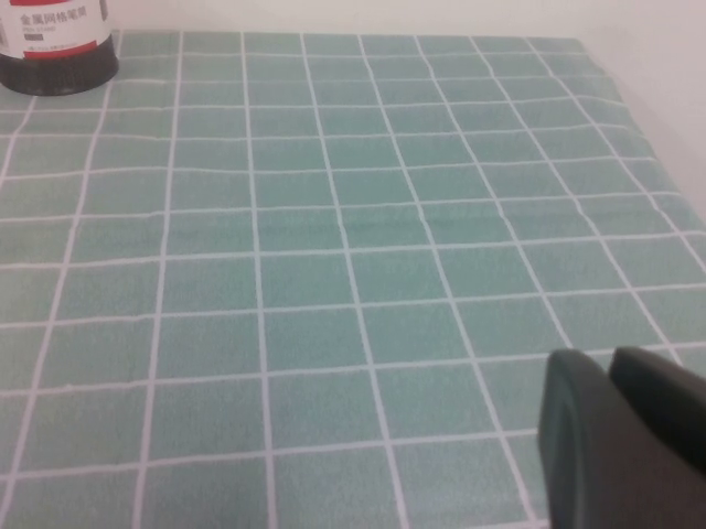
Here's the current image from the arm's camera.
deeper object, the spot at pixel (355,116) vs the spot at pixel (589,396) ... The spot at pixel (355,116)
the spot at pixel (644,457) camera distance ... 0.07 m
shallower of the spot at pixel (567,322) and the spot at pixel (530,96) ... The spot at pixel (567,322)
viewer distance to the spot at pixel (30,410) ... 0.27 m
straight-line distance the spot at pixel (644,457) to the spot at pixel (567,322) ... 0.27 m
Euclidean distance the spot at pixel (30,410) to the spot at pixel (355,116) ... 0.29 m
